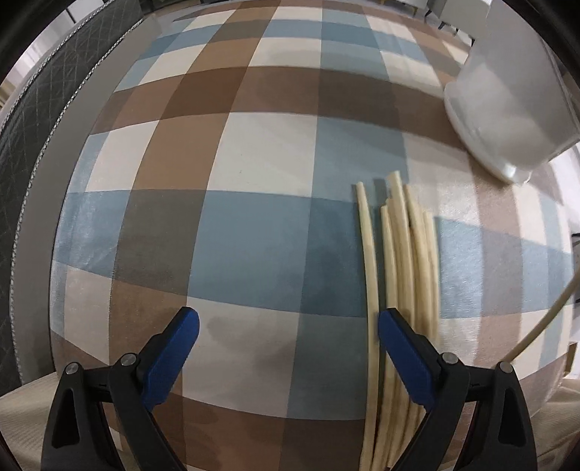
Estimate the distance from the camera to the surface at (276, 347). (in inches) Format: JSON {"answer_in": 4.3}
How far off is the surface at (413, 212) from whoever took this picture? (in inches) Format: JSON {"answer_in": 4.7}
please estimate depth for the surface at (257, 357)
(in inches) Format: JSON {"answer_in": 4.2}
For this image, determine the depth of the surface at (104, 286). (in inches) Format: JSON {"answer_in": 4.6}
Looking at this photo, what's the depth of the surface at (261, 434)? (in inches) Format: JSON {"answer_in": 3.8}
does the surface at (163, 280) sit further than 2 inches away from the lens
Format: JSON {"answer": true}
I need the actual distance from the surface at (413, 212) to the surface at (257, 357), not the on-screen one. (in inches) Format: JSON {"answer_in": 4.6}
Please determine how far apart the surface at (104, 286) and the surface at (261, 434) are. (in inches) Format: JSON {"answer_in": 5.5}
